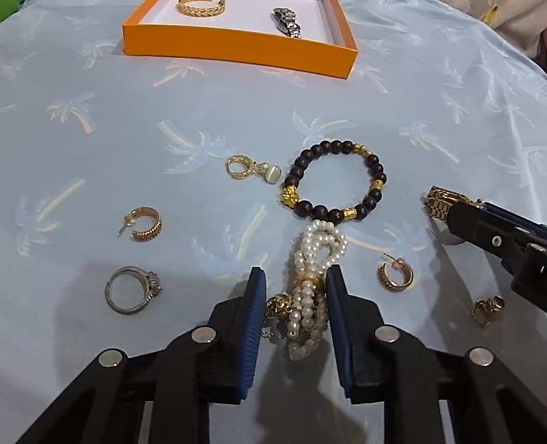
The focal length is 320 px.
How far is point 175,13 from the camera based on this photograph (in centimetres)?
28.1

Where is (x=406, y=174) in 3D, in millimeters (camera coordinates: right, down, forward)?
(87, -31, 192)

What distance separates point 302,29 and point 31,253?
1.062 feet

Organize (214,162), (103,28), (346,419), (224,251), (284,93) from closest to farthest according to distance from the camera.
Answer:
(346,419), (224,251), (214,162), (284,93), (103,28)

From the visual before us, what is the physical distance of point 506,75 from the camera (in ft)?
1.251

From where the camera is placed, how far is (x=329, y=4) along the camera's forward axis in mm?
323

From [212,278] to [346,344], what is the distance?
70 mm

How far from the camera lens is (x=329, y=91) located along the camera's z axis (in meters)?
0.235

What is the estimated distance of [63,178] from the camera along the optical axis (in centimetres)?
14.5

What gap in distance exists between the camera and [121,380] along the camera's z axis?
0.064 m

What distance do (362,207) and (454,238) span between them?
0.210ft

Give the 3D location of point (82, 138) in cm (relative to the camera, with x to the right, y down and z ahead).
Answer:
(-12.0, -4.9, 16.5)

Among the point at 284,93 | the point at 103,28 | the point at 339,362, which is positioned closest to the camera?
the point at 339,362

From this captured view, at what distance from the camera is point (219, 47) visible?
0.228m

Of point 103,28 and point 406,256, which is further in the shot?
point 103,28

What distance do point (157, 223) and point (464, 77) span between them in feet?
1.301

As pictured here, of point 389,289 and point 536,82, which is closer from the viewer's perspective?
point 389,289

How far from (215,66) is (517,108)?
1.321 ft

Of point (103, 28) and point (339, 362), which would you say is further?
point (103, 28)

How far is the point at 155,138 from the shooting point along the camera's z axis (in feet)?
0.571

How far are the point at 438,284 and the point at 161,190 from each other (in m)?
0.151

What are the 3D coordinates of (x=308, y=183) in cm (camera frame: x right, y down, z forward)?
(1.9, -2.1, 17.2)

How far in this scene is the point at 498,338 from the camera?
129mm
